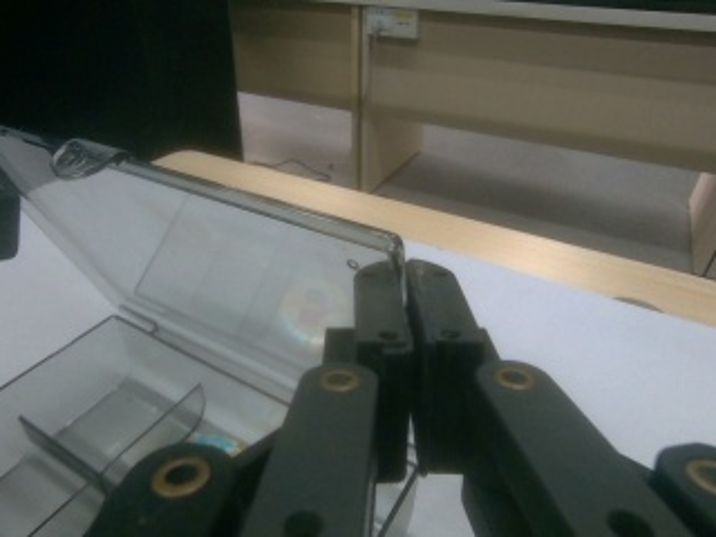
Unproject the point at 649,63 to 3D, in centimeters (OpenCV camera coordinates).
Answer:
(78.7, -55.2, 130.4)

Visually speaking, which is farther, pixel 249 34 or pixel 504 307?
pixel 249 34

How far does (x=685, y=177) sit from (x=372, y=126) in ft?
4.713

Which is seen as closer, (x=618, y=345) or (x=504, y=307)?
(x=618, y=345)

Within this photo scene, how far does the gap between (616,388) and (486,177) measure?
6.350ft

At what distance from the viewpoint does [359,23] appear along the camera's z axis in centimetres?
158.4

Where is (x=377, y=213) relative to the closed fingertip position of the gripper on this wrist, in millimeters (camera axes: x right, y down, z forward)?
(11, -64, 382)

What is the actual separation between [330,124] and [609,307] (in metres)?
2.461

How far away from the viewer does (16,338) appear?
1.007 feet

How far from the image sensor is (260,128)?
2.592 metres

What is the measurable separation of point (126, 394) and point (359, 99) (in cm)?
160.8

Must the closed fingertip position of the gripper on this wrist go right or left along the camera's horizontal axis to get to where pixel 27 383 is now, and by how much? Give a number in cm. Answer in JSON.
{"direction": "left", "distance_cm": 16.4}

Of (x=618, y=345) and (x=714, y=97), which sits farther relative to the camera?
(x=714, y=97)

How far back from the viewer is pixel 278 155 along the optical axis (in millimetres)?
2290

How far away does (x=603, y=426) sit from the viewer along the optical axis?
0.259 meters

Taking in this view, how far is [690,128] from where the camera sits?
1341 millimetres

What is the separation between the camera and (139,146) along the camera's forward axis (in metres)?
1.038

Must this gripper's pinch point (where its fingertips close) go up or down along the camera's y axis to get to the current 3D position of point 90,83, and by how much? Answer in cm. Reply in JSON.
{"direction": "up", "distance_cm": 35.9}

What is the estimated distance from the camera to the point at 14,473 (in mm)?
230

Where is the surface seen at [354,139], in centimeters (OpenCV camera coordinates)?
(-1.3, -47.9, 181.1)

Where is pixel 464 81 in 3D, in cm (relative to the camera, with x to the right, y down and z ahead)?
(34.4, -60.6, 157.5)

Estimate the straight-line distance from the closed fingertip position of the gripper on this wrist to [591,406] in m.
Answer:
0.211

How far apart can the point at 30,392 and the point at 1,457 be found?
32mm

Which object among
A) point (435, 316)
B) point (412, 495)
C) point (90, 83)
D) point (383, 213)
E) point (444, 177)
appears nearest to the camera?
point (435, 316)

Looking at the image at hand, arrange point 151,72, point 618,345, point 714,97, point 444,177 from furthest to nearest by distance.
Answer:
point 444,177 > point 714,97 > point 151,72 > point 618,345

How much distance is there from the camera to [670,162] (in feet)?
4.636

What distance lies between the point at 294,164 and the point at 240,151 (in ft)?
2.953
